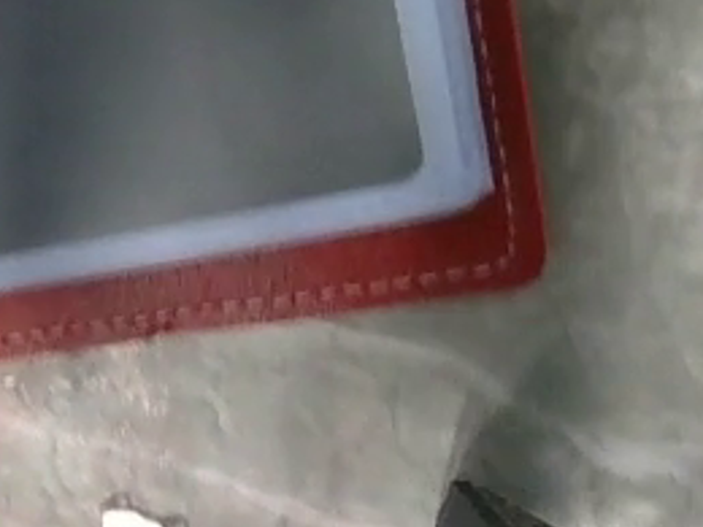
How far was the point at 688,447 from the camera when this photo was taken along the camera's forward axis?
14.9 cm

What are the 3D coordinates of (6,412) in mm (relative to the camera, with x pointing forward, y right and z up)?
(156, -48, -21)

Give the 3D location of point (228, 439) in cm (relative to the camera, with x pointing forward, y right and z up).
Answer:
(15.4, -1.7, -2.4)

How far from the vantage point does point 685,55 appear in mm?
129

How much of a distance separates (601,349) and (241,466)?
0.048 m

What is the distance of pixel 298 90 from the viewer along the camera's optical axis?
12.2cm

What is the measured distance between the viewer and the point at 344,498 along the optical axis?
0.515 ft

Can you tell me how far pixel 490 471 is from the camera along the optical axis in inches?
6.02

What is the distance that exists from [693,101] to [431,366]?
0.042 metres

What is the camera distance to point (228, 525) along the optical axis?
0.527 feet

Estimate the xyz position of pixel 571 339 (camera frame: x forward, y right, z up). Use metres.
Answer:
(0.144, 0.025, -0.009)

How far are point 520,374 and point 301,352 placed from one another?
1.05 inches

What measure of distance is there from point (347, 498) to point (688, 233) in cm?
5.4

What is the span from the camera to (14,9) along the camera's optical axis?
0.121m

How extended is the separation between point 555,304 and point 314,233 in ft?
0.102

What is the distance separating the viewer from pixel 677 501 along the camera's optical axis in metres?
0.152

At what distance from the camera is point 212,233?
0.130 meters
